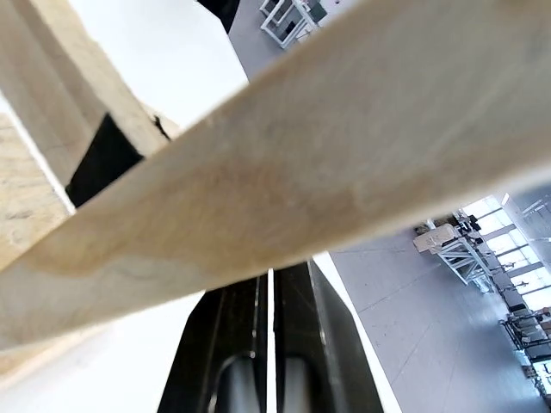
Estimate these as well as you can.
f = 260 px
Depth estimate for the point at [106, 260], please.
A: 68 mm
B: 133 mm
A
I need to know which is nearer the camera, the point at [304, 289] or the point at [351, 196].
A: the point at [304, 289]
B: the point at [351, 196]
B
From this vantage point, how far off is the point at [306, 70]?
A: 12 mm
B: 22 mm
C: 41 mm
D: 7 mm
C
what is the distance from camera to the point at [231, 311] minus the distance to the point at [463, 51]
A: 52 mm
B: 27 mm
B
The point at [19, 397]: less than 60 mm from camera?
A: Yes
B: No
B
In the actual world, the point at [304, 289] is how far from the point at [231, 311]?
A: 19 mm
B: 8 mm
A
